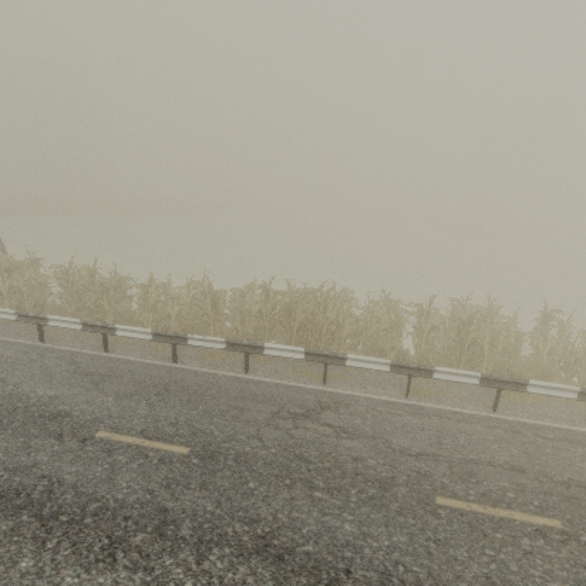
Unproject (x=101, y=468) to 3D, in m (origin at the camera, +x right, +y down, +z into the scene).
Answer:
(-3.01, 2.78, 6.90)

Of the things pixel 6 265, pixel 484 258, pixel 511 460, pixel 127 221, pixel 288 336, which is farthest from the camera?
pixel 127 221

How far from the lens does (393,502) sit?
253 inches

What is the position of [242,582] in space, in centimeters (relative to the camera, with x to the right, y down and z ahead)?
(-59, 341, 496)

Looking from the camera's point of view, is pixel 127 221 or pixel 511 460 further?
pixel 127 221

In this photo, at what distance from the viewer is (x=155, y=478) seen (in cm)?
672

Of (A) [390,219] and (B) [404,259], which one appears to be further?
(A) [390,219]

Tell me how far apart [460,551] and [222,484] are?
3.49 metres

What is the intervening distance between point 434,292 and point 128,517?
2306 centimetres

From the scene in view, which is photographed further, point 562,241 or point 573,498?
point 562,241

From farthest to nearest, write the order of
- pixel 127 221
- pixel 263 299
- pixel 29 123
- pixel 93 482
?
1. pixel 29 123
2. pixel 127 221
3. pixel 263 299
4. pixel 93 482

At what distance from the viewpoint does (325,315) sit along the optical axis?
1254cm

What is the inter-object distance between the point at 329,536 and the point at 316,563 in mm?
493

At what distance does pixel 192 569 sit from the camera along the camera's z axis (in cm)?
511

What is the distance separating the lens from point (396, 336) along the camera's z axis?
42.1 feet
